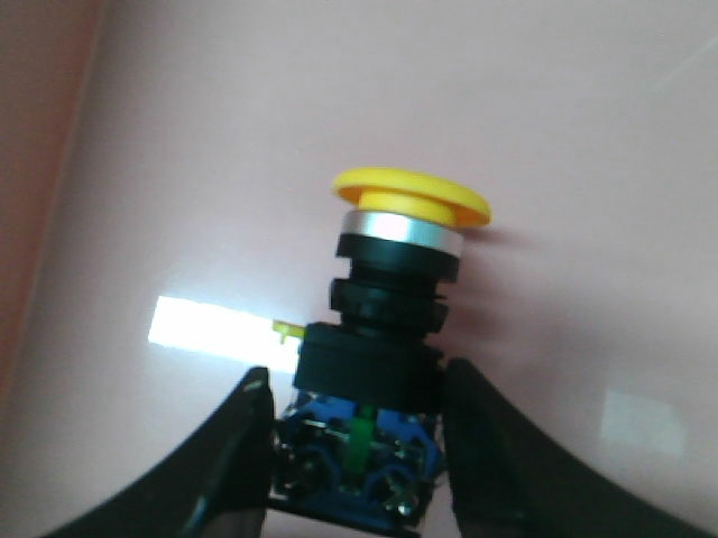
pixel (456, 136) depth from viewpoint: 17.7 cm.
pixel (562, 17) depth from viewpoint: 18.3 cm.
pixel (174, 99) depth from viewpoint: 17.8 cm.
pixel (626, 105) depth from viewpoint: 17.9 cm.
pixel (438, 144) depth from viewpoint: 17.7 cm.
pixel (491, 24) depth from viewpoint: 18.2 cm.
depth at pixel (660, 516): 6.4 cm.
